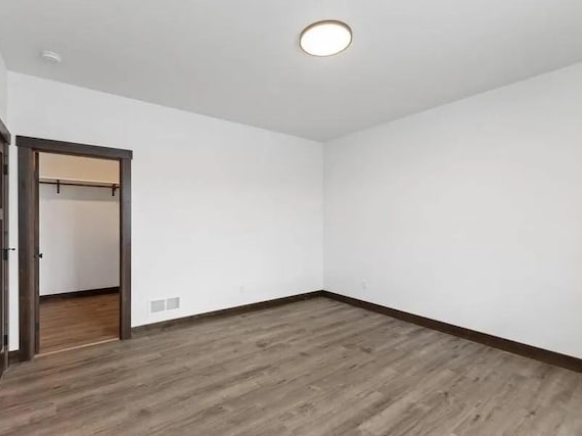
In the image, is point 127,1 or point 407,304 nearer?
point 127,1

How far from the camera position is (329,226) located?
5.42 m

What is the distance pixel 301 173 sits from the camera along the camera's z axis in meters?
5.29

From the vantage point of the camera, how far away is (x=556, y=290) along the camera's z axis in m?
3.03

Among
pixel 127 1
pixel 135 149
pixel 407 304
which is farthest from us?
pixel 407 304

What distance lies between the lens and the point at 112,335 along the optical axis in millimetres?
3576

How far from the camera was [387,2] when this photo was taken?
2.06 meters

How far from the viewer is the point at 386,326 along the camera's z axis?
4046 millimetres

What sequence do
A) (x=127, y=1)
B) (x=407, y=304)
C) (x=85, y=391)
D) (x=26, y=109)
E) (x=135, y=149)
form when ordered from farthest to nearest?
(x=407, y=304), (x=135, y=149), (x=26, y=109), (x=85, y=391), (x=127, y=1)

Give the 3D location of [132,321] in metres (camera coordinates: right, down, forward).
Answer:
(-1.84, 1.20, 3.55)

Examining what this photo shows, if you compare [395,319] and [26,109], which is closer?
[26,109]

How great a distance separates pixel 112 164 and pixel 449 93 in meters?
5.58

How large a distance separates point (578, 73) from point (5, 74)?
524cm

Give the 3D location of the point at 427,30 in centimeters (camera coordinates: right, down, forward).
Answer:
(101, -141, 237)

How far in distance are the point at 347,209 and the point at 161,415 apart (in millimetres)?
3781

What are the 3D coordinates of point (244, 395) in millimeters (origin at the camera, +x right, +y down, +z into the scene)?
(-360, 1381, 2405)

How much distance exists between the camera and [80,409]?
217cm

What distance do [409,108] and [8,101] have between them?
433 cm

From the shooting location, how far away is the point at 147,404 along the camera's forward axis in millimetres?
2253

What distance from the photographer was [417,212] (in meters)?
4.14

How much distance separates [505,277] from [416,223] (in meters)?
1.15

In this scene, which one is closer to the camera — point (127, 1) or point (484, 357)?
point (127, 1)

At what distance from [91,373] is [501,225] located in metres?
4.24
